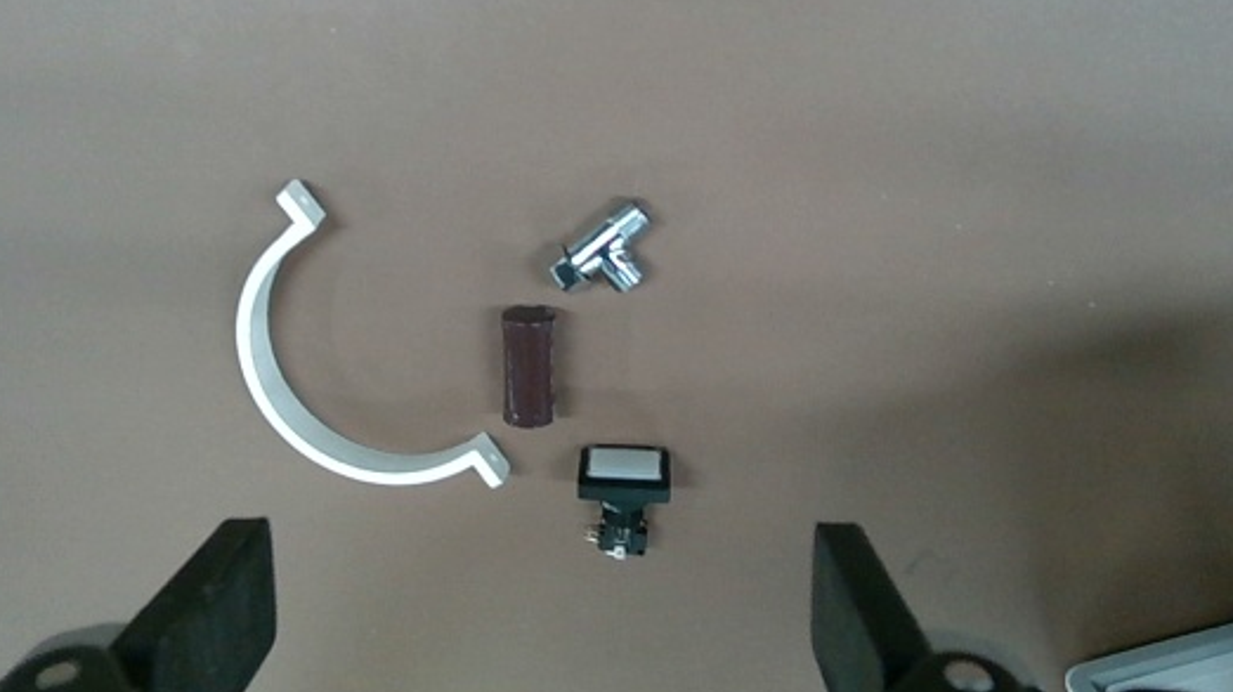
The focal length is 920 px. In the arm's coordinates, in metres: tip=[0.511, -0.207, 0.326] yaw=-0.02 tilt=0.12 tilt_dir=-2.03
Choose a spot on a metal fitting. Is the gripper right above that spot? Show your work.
Metal fitting: pixel (605, 251)
Going straight down, the gripper lands at: (611, 228)
Error right in the image ≈ -0.003 m
Error up in the image ≈ -0.012 m
Image right, in the arm's axes = (cos(yaw), sin(yaw)) = (cos(-0.02), sin(-0.02)) = (1.000, -0.020)
Image up, in the arm's axes = (-sin(yaw), cos(yaw)) = (0.020, 1.000)
Move = error right * image right + error up * image up = -0.003 * (1.000, -0.020) + (-0.012) * (0.020, 1.000) = (-0.003, -0.012) m
New position = tip + move = (0.511, -0.207) + (-0.003, -0.012) = (0.508, -0.219) m
Distance to move = sqrt((-0.003)^2 + (-0.012)^2) = 0.012 m
Lined up (within 0.02 m)? 0.012 < 0.02, so yes
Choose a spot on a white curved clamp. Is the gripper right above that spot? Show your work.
White curved clamp: pixel (298, 407)
Going straight down, the gripper lands at: (611, 228)
Error right in the image ≈ -0.181 m
Error up in the image ≈ -0.105 m
Image right, in the arm's axes = (cos(yaw), sin(yaw)) = (cos(-0.02), sin(-0.02)) = (1.000, -0.020)
Image up, in the arm's axes = (-sin(yaw), cos(yaw)) = (0.020, 1.000)
Move = error right * image right + error up * image up = -0.181 * (1.000, -0.020) + (-0.105) * (0.020, 1.000) = (-0.183, -0.101) m
New position = tip + move = (0.511, -0.207) + (-0.183, -0.101) = (0.328, -0.308) m
Distance to move = sqrt((-0.183)^2 + (-0.101)^2) = 0.209 m
Lined up (within 0.02 m)? 0.209 >= 0.02, so no
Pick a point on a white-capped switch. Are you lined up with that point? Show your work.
White-capped switch: pixel (624, 482)
Going straight down, the gripper lands at: (611, 228)
Error right in the image ≈ 0.005 m
Error up in the image ≈ -0.137 m
Image right, in the arm's axes = (cos(yaw), sin(yaw)) = (cos(-0.02), sin(-0.02)) = (1.000, -0.020)
Image up, in the arm's axes = (-sin(yaw), cos(yaw)) = (0.020, 1.000)
Move = error right * image right + error up * image up = 0.005 * (1.000, -0.020) + (-0.137) * (0.020, 1.000) = (0.002, -0.137) m
New position = tip + move = (0.511, -0.207) + (0.002, -0.137) = (0.513, -0.344) m
Distance to move = sqrt(0.002^2 + (-0.137)^2) = 0.137 m
Lined up (within 0.02 m)? 0.137 >= 0.02, so no
